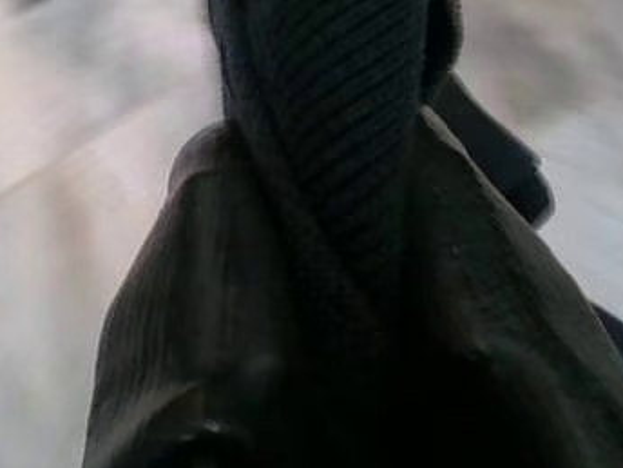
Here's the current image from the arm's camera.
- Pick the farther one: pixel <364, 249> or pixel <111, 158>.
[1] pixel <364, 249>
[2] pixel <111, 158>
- 2
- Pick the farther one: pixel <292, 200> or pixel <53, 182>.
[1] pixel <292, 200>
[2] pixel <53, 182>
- 2
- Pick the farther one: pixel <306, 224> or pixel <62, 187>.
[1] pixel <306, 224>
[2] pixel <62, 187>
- 2
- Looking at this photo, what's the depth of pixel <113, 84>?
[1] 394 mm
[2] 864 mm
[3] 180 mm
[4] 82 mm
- 2
